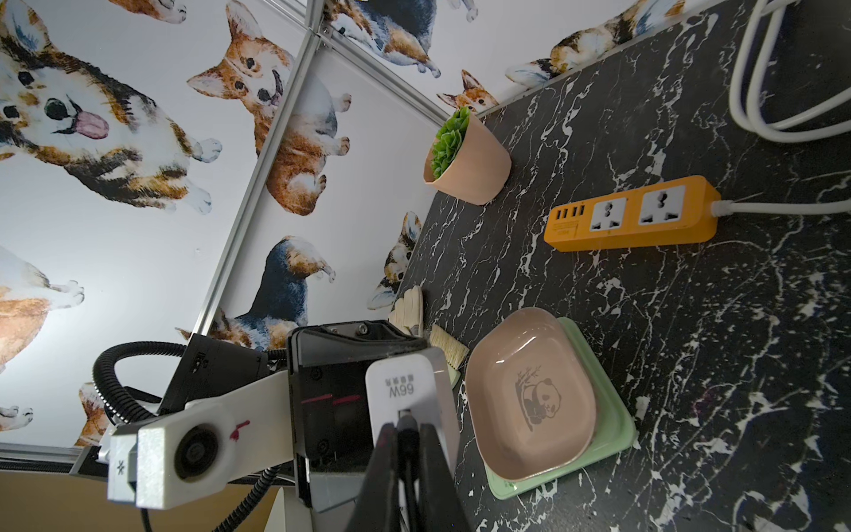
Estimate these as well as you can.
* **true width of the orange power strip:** 5.5 cm.
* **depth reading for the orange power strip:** 28.3 cm.
